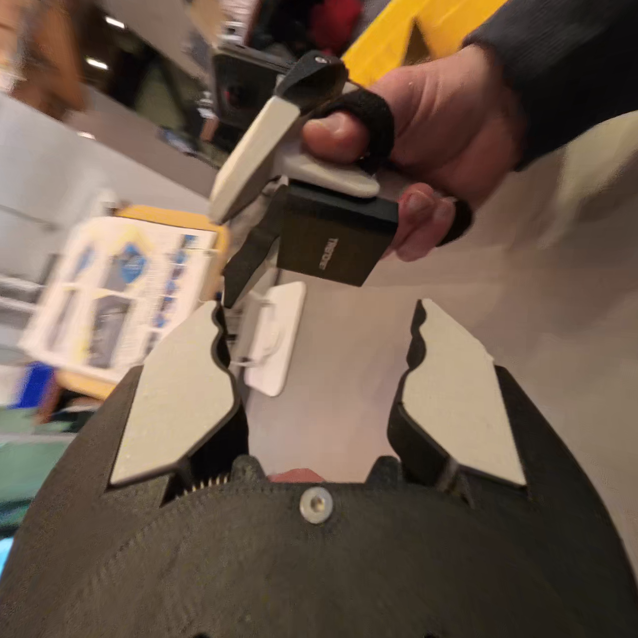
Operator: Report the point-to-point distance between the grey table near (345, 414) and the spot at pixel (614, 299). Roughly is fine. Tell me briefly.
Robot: 264 mm or so.
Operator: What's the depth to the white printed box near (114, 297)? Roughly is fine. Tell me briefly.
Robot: Close to 466 mm.
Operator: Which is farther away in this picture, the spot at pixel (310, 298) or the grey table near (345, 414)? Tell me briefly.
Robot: The spot at pixel (310, 298), I'd say.
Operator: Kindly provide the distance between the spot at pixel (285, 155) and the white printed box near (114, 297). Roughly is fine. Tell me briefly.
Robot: ~495 mm
